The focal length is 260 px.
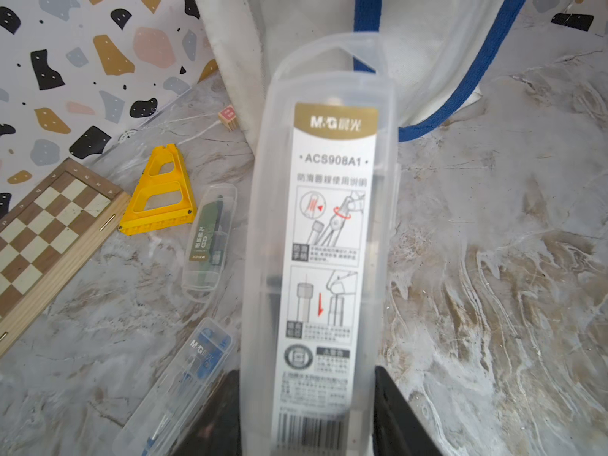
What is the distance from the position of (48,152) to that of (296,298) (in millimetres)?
511

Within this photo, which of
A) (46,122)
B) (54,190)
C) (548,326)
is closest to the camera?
(548,326)

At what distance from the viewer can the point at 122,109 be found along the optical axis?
0.434 meters

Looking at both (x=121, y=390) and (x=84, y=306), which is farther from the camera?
(x=84, y=306)

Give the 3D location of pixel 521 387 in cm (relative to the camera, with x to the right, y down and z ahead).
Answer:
(18.6, 12.8, 21.0)

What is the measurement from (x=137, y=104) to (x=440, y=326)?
1.771 ft

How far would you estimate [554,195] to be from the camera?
284 millimetres

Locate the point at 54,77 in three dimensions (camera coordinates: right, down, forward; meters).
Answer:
(-0.336, -0.190, 0.362)

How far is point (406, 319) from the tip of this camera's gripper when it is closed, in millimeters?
183

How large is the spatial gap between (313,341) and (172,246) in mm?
295

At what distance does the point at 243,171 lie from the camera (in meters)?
0.358

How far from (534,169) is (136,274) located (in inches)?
19.16

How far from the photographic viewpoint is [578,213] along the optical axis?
0.271 meters

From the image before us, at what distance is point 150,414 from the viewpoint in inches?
9.24

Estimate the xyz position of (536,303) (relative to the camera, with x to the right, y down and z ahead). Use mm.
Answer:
(223, 67, 237)

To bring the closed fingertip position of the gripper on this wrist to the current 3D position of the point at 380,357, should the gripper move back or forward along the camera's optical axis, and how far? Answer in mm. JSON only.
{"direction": "forward", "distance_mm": 140}

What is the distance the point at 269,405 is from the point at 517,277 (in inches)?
11.19

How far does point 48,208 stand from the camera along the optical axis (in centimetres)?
33.0

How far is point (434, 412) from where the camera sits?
0.209 meters

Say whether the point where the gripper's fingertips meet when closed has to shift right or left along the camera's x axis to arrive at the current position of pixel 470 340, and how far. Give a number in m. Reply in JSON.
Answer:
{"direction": "right", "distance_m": 0.152}

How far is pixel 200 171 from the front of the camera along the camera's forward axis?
368 millimetres

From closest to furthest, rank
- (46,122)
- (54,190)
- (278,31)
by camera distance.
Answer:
(278,31) → (54,190) → (46,122)

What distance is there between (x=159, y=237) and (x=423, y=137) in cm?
36.4

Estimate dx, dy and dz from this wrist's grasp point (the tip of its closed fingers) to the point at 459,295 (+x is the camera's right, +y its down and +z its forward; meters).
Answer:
(0.152, 0.009, 0.156)

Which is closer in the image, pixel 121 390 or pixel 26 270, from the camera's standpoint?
pixel 121 390

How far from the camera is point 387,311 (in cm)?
25.1

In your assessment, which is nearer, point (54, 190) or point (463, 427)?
point (463, 427)
